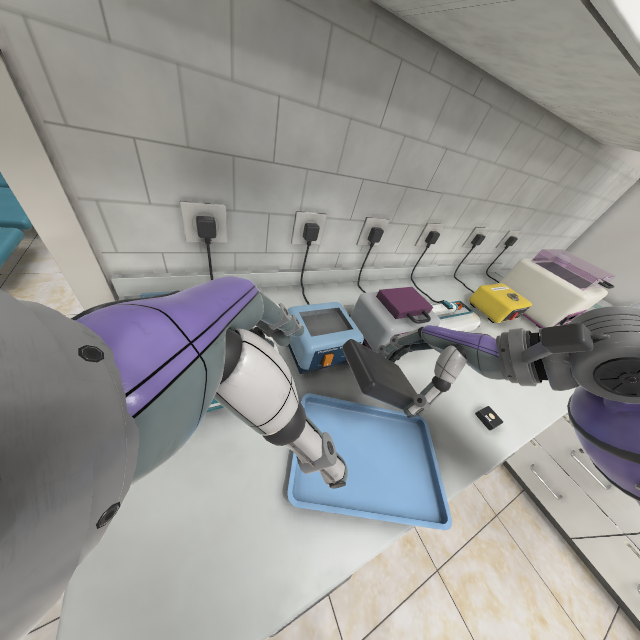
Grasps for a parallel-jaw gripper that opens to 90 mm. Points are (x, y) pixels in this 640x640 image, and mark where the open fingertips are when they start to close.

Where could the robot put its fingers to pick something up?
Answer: [[479, 403], [496, 435]]

